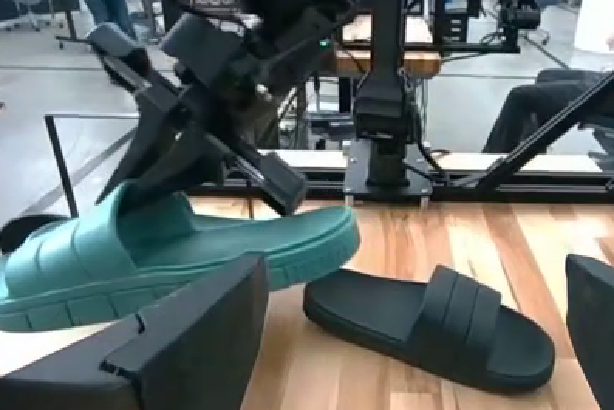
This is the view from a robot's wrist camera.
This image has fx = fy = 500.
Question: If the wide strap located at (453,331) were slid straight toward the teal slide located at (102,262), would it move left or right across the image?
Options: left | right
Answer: left

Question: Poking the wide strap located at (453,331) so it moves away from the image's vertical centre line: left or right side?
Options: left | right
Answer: left

